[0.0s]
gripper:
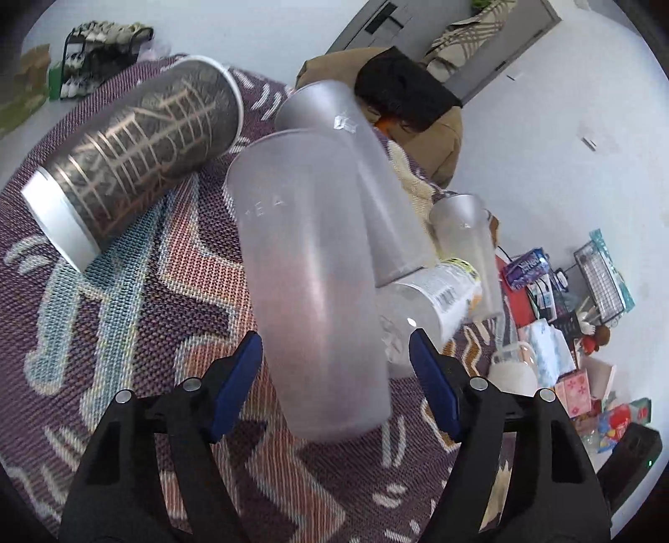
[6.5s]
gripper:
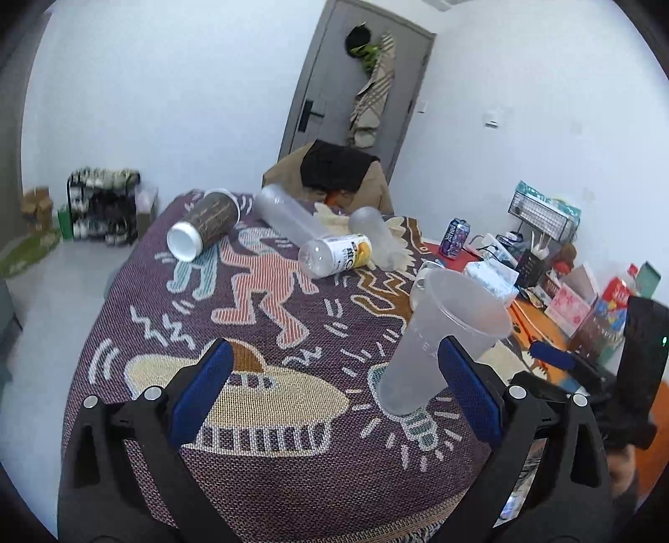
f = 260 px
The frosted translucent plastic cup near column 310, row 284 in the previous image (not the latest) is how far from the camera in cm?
approx. 11.1 cm
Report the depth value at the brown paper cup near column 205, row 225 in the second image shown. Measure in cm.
approx. 36.6 cm
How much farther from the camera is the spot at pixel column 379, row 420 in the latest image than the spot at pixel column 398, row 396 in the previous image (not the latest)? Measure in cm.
5.6 cm
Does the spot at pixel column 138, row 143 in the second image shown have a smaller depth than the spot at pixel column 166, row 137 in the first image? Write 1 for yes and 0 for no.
0
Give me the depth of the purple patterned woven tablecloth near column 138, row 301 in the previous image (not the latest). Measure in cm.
approx. 11.2 cm
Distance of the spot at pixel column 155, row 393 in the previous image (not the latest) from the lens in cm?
approx. 9.7 cm
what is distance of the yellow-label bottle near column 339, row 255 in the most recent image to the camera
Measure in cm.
approx. 41.5 cm
